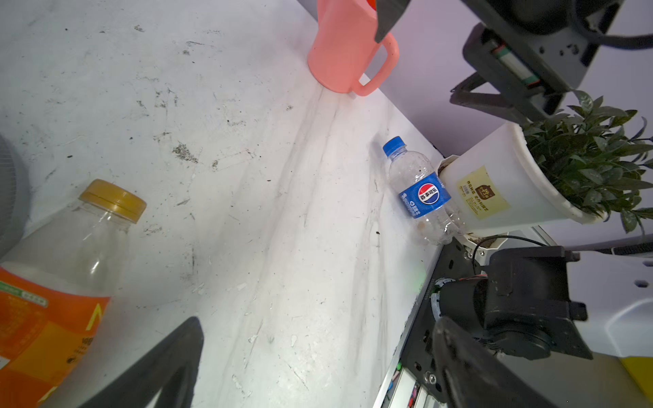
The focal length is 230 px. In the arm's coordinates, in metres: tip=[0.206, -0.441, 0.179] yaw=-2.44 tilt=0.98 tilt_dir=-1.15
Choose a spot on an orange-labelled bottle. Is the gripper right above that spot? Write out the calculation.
Orange-labelled bottle: at (53, 282)
Where the gripper would land: (257, 327)
Offset right in the picture ≈ -0.143 m
Offset up in the picture ≈ 0.026 m
Picture right, in the arm's axes = (cos(yaw), sin(yaw)) = (cos(-2.44), sin(-2.44)) = (-0.764, -0.645)
Picture up, in the arm's axes = (-sin(yaw), cos(yaw)) = (0.645, -0.764)
Move = offset right * picture right + offset up * picture up = -0.143 * (-0.764, -0.645) + 0.026 * (0.645, -0.764) = (0.126, 0.072) m
New position = tip + move = (0.206, -0.441) + (0.126, 0.072) = (0.332, -0.369) m
Distance to move = sqrt(0.126^2 + 0.072^2) = 0.145 m
Lined up (within 0.02 m)? 0.145 >= 0.02, so no
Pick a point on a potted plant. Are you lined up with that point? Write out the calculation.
Potted plant: at (512, 184)
Where the gripper would land: (257, 327)
Offset right in the picture ≈ 0.282 m
Offset up in the picture ≈ 0.148 m
Picture right, in the arm's axes = (cos(yaw), sin(yaw)) = (cos(-2.44), sin(-2.44)) = (-0.764, -0.645)
Picture up, in the arm's axes = (-sin(yaw), cos(yaw)) = (0.645, -0.764)
Move = offset right * picture right + offset up * picture up = 0.282 * (-0.764, -0.645) + 0.148 * (0.645, -0.764) = (-0.120, -0.295) m
New position = tip + move = (0.206, -0.441) + (-0.120, -0.295) = (0.086, -0.736) m
Distance to move = sqrt((-0.120)^2 + (-0.295)^2) = 0.318 m
Lined up (within 0.02 m)? 0.318 >= 0.02, so no
